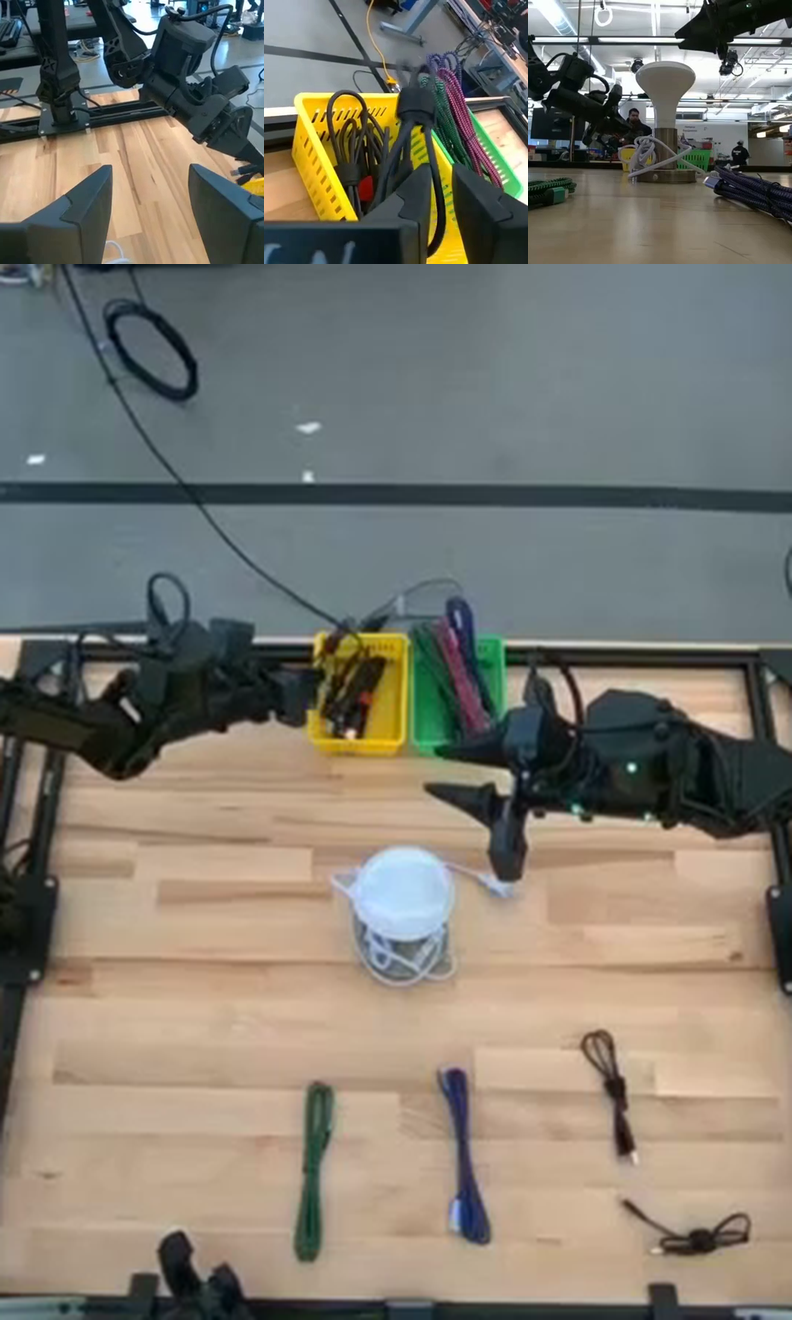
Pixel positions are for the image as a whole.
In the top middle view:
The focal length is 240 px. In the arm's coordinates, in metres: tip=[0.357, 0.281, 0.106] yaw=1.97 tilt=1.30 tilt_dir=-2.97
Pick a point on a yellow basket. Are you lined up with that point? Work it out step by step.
Yellow basket: pixel (317, 165)
Going straight down, the gripper lands at: (337, 256)
Gap right in the image ≈ -0.043 m
Gap up in the image ≈ 0.026 m
Image right, in the arm's axes = (cos(yaw), sin(yaw)) = (cos(1.97), sin(1.97)) = (-0.389, 0.921)
Image up, in the arm's axes = (-sin(yaw), cos(yaw)) = (-0.921, -0.389)
Move = gap right * image right + gap up * image up = -0.043 * (-0.389, 0.921) + 0.026 * (-0.921, -0.389) = (-0.007, -0.050) m
Goal = tip + move = (0.357, 0.281) + (-0.007, -0.050) = (0.350, 0.231) m
Length of the move = sqrt((-0.007)^2 + (-0.050)^2) = 0.050 m
Lined up (within 0.02 m)? 0.050 >= 0.02, so no
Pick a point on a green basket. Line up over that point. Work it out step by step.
Green basket: pixel (504, 176)
Going straight down, the gripper lands at: (337, 256)
Gap right in the image ≈ 0.166 m
Gap up in the image ≈ 0.123 m
Image right, in the arm's axes = (cos(yaw), sin(yaw)) = (cos(1.97), sin(1.97)) = (-0.389, 0.921)
Image up, in the arm's axes = (-sin(yaw), cos(yaw)) = (-0.921, -0.389)
Move = gap right * image right + gap up * image up = 0.166 * (-0.389, 0.921) + 0.123 * (-0.921, -0.389) = (-0.178, 0.105) m
Goal = tip + move = (0.357, 0.281) + (-0.178, 0.105) = (0.179, 0.386) m
Length of the move = sqrt((-0.178)^2 + 0.105^2) = 0.207 m
Lined up to begin with (within 0.02 m)? 0.207 >= 0.02, so no
